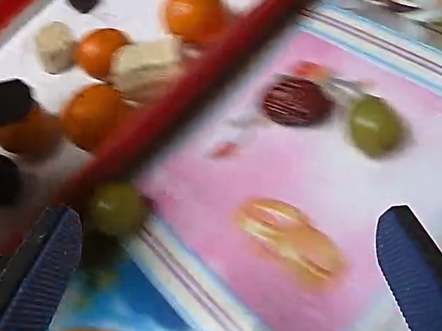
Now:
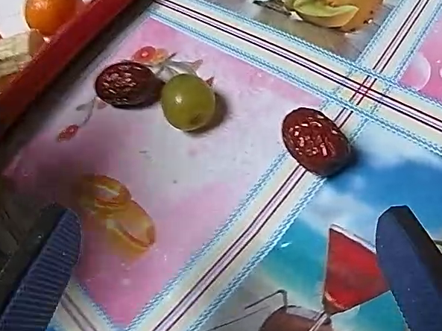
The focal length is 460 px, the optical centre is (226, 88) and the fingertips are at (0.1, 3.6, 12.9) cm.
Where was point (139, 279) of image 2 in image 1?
[326, 311]
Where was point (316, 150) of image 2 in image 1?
out of view
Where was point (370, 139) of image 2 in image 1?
out of view
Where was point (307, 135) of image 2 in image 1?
out of view
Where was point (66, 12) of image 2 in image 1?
[213, 19]
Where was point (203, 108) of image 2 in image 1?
[387, 131]
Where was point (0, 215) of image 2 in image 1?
[145, 240]
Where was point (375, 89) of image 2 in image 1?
out of view
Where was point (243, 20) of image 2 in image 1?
[406, 40]
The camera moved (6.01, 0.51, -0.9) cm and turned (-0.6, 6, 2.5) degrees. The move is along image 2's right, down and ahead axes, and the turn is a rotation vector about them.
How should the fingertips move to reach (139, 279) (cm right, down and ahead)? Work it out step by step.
Match in image 1: (326, 311)
Lens distortion: too large to triangulate
Estimated depth ~ 16.8 cm
Right of the camera ~ -3.5 cm
Down from the camera ~ 7.6 cm
From the fingertips = (right, down, depth) - fingertips = (-3.5, 7.6, 16.8) - (0.1, 3.6, 12.9) = (-3.6, 4.0, 3.9) cm
If I closed now, would that point be between the fingertips? no
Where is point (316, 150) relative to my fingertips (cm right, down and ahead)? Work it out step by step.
Match in image 1: out of view, so can't triangulate
Estimated depth ~ 16.5 cm
Right of the camera = (x - centre x) * depth / focal length = (316 - 226) * 16.5 / 460 = 3.2 cm
Down from the camera = (y - centre y) * depth / focal length = (150 - 88) * 16.5 / 460 = 2.2 cm
From the fingertips = (right, down, depth) - fingertips = (3.2, 2.2, 16.5) - (0.1, 3.6, 12.9) = (3.1, -1.4, 3.6) cm
If I closed now, would that point be between the fingertips? no
